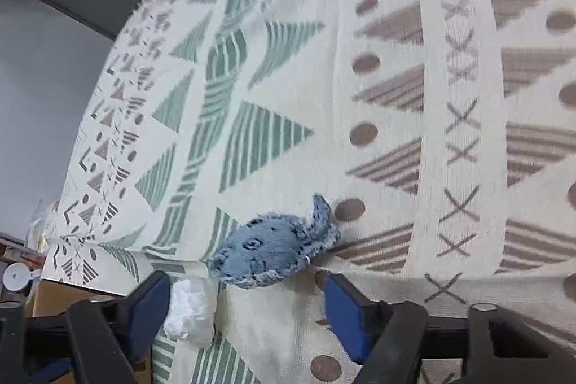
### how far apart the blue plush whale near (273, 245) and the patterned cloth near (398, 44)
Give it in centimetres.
My estimate is 13.8 centimetres.

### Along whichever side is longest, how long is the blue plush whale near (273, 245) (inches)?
Estimated 2.6 inches.

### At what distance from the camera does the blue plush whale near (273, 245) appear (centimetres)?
Roughly 20.2 centimetres from the viewpoint.

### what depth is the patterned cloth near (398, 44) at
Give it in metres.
0.229 metres or so.

